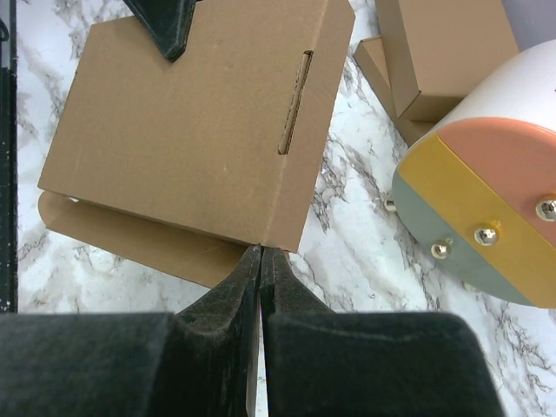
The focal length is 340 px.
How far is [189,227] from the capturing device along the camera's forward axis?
0.543 ft

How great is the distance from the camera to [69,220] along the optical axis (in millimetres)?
252

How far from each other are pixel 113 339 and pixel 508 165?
337mm

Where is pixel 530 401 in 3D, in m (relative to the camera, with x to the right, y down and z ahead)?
(0.320, 0.245, 0.432)

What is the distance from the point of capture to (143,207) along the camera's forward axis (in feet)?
0.601

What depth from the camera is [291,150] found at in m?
0.150

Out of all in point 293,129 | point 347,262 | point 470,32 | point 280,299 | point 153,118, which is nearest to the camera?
point 280,299

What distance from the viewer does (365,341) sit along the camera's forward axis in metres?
0.033

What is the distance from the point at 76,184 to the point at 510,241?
38.2 cm

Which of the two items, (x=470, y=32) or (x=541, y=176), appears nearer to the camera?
(x=541, y=176)

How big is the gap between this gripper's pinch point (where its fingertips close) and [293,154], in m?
0.045

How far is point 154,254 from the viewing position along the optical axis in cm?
20.6

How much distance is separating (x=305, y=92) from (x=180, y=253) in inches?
4.50

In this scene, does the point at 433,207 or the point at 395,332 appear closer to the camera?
the point at 395,332

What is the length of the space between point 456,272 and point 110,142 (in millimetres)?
416

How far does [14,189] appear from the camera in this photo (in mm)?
423

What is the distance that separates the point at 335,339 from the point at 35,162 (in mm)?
522

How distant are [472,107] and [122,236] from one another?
32.2 centimetres

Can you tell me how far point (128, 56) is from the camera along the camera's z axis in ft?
0.725

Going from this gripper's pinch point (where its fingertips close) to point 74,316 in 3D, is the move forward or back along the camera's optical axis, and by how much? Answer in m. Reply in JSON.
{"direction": "back", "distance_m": 0.115}

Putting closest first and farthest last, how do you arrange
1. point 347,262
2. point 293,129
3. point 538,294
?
1. point 293,129
2. point 538,294
3. point 347,262

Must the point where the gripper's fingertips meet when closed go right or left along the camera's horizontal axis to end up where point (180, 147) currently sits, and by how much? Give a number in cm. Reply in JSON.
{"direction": "left", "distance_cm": 4.5}

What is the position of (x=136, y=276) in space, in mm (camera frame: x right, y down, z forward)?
(-172, 80, 411)

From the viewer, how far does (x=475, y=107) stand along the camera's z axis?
314mm

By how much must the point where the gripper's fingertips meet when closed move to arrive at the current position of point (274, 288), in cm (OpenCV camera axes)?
(0.5, 0.4, -5.4)

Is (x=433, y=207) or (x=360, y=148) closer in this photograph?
(x=433, y=207)

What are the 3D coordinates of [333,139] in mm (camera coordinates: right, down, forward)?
(80, -106, 514)
